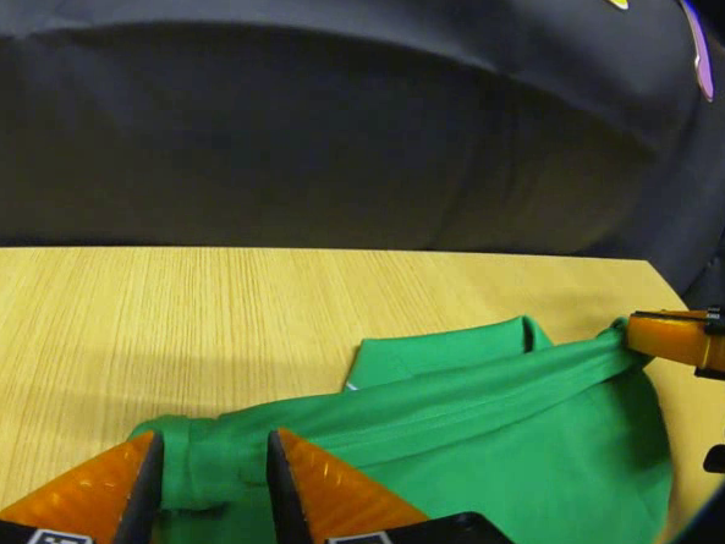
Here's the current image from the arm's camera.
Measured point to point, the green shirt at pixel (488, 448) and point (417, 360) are 6.8 centimeters apart.
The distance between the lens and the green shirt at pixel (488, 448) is 17.6 centimeters.
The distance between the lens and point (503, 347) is 23.8 centimeters.
